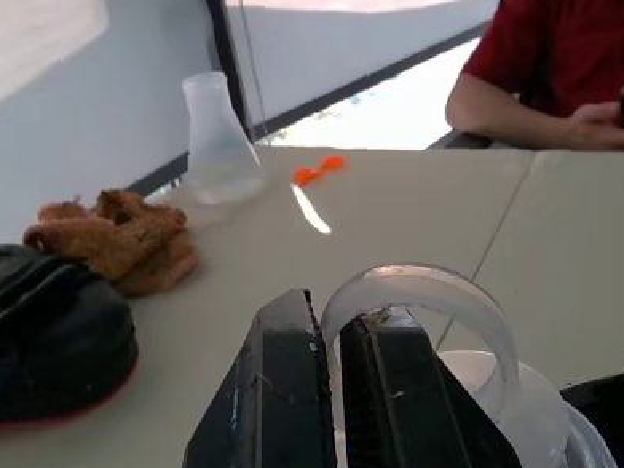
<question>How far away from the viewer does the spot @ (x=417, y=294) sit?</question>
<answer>8.7 cm.</answer>
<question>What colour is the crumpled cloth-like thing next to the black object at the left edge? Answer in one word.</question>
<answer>Brown</answer>
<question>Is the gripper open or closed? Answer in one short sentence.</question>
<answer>The gripper is closed on a translucent, curved handle.</answer>
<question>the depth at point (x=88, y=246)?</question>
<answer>51.6 cm.</answer>
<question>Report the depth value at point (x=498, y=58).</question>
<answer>111.1 cm.</answer>
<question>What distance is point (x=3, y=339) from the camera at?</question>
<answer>39.7 cm.</answer>
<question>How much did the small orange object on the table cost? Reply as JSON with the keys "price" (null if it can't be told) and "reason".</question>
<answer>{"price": null, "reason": "The photo does not show what the orange object cost."}</answer>
